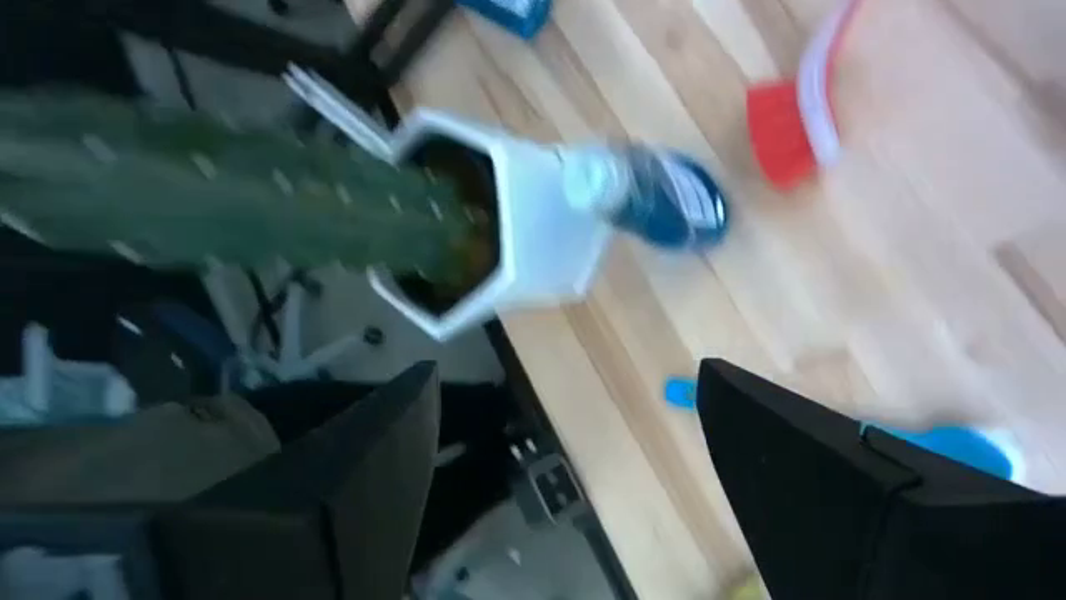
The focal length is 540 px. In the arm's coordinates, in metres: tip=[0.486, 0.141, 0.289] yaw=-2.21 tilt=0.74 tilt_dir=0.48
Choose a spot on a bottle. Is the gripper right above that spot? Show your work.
Bottle: pixel (667, 192)
Where the gripper would land: (846, 305)
Gap right in the image ≈ -0.069 m
Gap up in the image ≈ 0.064 m
Image right, in the arm's axes = (cos(yaw), sin(yaw)) = (cos(-2.21), sin(-2.21)) = (-0.597, -0.803)
Image up, in the arm's axes = (-sin(yaw), cos(yaw)) = (0.803, -0.597)
Move = gap right × image right + gap up × image up = -0.069 × (-0.597, -0.803) + 0.064 × (0.803, -0.597) = (0.093, 0.017) m
New position = tip + move = (0.486, 0.141) + (0.093, 0.017) = (0.579, 0.158) m
Length of the move = √(0.093² + 0.017²) = 0.095 m
Lined up (within 0.02 m)? 0.095 ≥ 0.02, so no
